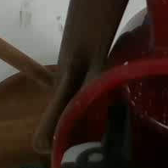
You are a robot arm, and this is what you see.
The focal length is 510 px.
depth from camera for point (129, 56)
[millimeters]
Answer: Maybe 202 millimeters.
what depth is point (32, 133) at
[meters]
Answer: About 0.424 meters from the camera.
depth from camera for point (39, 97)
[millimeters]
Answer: 435 millimeters from the camera.
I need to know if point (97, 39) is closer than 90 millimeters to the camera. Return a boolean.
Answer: False
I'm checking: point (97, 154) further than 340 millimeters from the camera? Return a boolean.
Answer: False
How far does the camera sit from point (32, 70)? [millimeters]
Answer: I'd say 302 millimeters.
